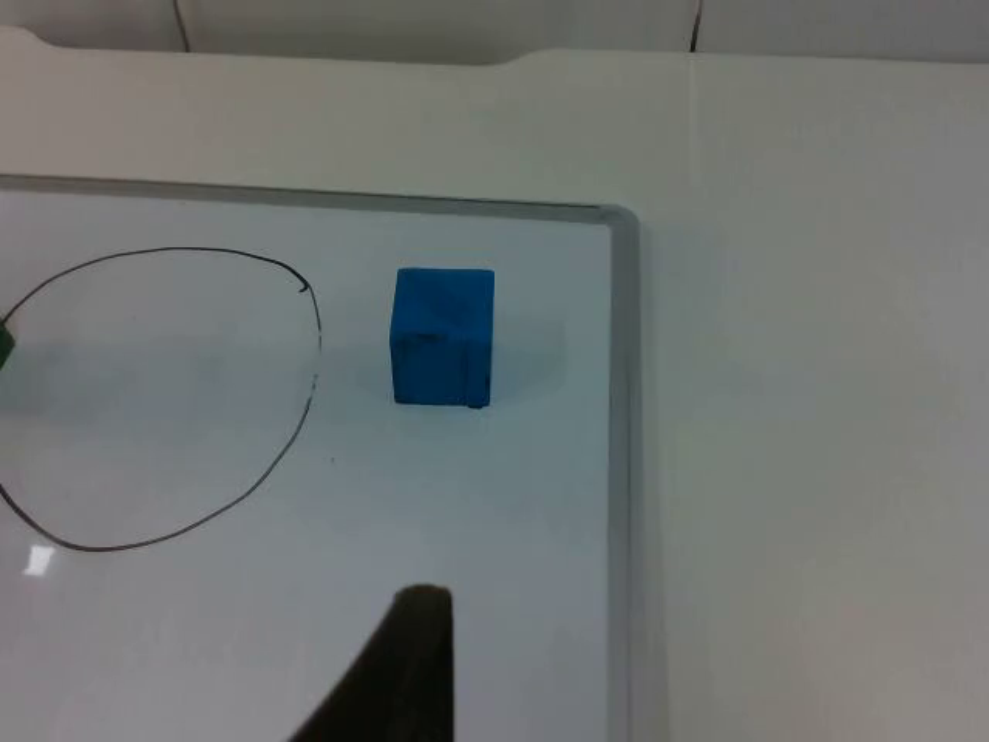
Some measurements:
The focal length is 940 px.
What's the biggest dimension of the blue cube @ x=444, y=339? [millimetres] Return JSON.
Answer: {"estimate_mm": 69}
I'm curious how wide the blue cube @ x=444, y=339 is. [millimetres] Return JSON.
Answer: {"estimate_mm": 49}
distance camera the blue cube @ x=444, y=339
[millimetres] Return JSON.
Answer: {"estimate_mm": 448}
